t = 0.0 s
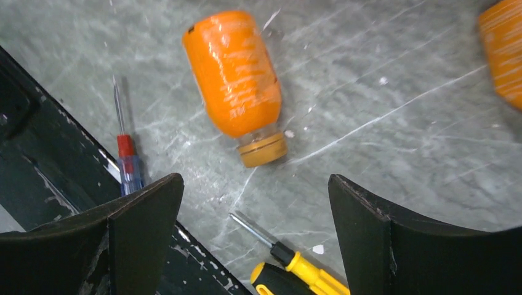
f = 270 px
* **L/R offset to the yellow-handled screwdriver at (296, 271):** right 3 centimeters
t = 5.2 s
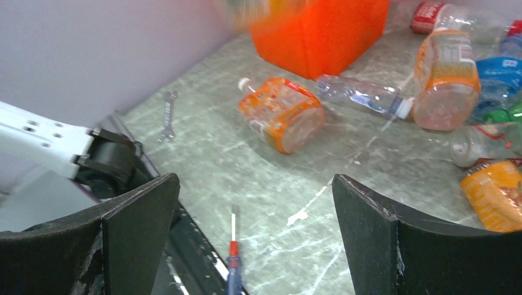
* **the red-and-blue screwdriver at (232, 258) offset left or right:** left 4 centimeters
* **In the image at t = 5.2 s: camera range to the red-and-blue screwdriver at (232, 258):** 37 centimeters
